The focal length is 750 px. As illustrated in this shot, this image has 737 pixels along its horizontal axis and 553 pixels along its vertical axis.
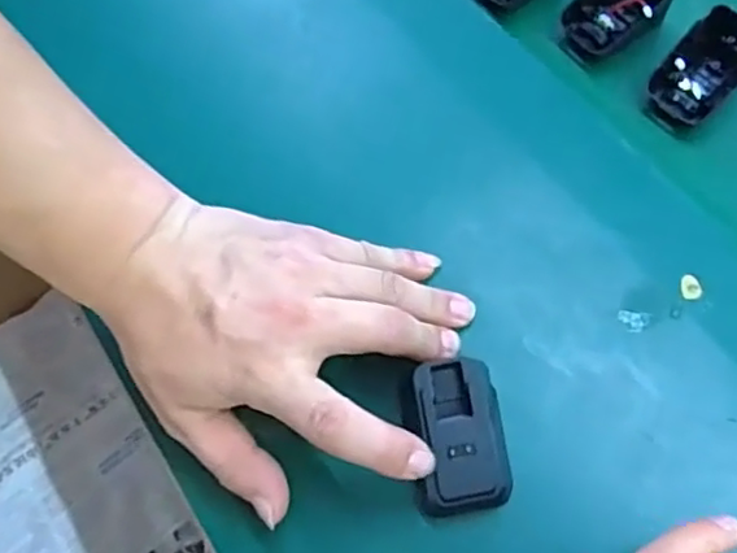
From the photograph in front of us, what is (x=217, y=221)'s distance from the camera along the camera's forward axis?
344mm

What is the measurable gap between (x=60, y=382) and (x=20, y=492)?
8.8 centimetres

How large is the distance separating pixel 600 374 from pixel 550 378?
24 millimetres

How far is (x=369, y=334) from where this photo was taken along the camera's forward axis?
1.102ft

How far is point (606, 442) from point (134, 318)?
22.0 centimetres

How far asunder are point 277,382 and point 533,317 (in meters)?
0.140

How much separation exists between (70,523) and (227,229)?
393mm

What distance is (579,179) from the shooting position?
0.415 meters

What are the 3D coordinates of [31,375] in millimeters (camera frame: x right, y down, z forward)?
(-280, 81, 670)

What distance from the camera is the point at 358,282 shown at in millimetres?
347

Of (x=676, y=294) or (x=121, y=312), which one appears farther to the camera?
(x=676, y=294)

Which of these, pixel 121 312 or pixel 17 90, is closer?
pixel 17 90

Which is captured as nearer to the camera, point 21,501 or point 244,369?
point 244,369

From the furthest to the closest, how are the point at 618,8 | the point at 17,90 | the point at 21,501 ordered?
the point at 21,501 → the point at 618,8 → the point at 17,90

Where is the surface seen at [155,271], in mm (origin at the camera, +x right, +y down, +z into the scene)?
(-90, -3, 332)

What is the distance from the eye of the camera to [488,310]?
1.275 feet

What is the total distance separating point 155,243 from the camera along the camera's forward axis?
0.335m

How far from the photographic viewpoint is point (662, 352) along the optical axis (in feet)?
1.200

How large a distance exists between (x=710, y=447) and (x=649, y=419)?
0.096ft

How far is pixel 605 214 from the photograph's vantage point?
403mm

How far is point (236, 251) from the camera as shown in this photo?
33.6 cm

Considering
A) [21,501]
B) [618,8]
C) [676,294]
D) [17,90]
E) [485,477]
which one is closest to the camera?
[17,90]

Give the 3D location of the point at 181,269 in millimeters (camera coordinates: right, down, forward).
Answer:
(-79, -4, 332)
